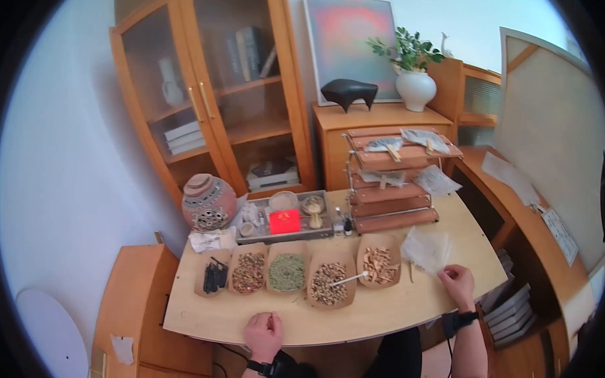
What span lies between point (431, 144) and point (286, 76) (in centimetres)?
53.6

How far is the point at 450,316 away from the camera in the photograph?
0.325 m

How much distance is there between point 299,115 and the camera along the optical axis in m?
0.768

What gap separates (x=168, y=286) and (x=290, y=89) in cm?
96.9

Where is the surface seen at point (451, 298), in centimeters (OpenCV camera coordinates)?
(38.0, 27.7, 36.0)

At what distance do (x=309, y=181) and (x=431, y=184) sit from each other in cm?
57.8

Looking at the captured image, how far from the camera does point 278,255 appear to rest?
574 mm

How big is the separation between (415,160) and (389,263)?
34.1 cm

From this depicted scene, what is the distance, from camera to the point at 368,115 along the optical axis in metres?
0.856

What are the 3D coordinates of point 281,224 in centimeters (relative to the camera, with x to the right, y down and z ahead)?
(-6.5, 11.2, 62.9)

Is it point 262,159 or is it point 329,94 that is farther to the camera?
point 262,159

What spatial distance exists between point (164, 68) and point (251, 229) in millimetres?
867

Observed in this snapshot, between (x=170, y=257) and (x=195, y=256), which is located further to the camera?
(x=170, y=257)

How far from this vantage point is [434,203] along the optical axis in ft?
2.026

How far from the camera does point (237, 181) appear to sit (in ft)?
3.060

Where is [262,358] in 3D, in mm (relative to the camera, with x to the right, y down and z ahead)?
(-95, 382, 337)

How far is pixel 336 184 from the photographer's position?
3.055 feet

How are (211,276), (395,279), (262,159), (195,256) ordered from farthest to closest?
(262,159) > (195,256) > (211,276) > (395,279)

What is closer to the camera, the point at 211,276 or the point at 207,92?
the point at 211,276

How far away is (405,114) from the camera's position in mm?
826

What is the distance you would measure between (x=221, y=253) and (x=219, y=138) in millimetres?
463

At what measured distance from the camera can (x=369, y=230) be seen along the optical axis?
58.0 cm

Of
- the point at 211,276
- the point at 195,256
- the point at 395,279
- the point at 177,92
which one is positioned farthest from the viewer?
the point at 177,92
